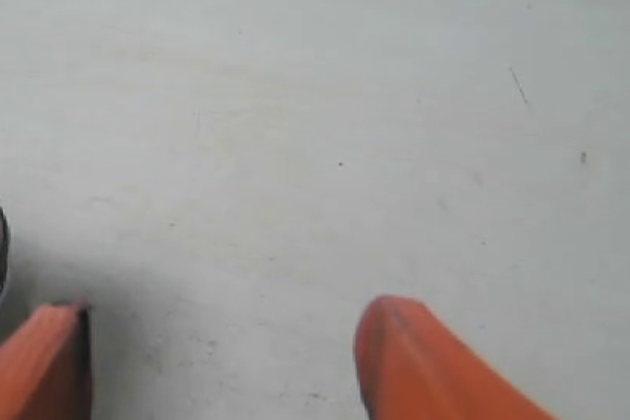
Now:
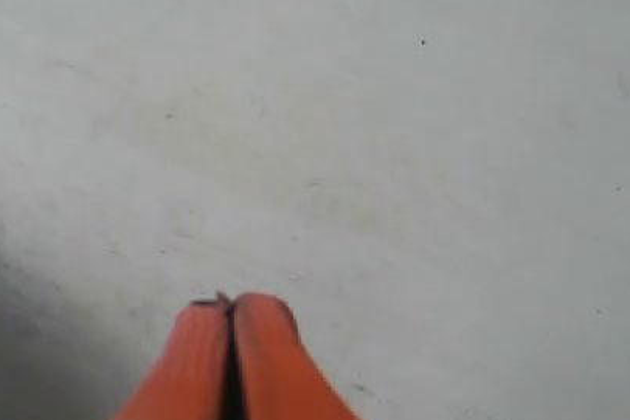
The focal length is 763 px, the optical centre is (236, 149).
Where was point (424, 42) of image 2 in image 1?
[340, 165]
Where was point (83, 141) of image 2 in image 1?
[113, 246]
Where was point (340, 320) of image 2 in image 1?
[297, 349]
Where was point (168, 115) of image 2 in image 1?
[171, 224]
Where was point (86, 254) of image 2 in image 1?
[115, 320]
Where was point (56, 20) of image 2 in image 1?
[96, 173]
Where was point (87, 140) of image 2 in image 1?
[116, 245]
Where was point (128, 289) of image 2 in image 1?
[144, 341]
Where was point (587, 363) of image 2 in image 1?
hidden
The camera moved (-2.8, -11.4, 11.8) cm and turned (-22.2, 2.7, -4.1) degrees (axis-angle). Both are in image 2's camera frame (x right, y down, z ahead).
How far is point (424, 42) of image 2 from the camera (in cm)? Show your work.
Same point in image 1: (340, 165)
Lens distortion: small
With the camera's turn undone = (340, 165) rotated by (22.2, -2.7, 4.1) degrees = (319, -136)
Shift in y = -136 - 42 = -178 px
Pixels from centre = -136 - 149 = -285 px
Depth = (focal length * move down - pixels from centre * move ahead) / shift = (763 * (-11.4) - (-285) * 11.8) / (-178) = (-8698.2 - (-3363)) / (-178) = -5335.2 / (-178) = 30.0 cm
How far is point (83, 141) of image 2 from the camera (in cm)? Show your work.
Same point in image 1: (113, 246)
Lens distortion: small
With the camera's turn undone = (113, 246) rotated by (22.2, -2.7, 4.1) degrees = (75, -66)
Shift in y = -66 - 141 = -207 px
Pixels from centre = -66 - 149 = -215 px
Depth = (focal length * move down - pixels from centre * move ahead) / shift = (763 * (-11.4) - (-215) * 11.8) / (-207) = (-8698.2 - (-2537)) / (-207) = -6161.2 / (-207) = 29.8 cm
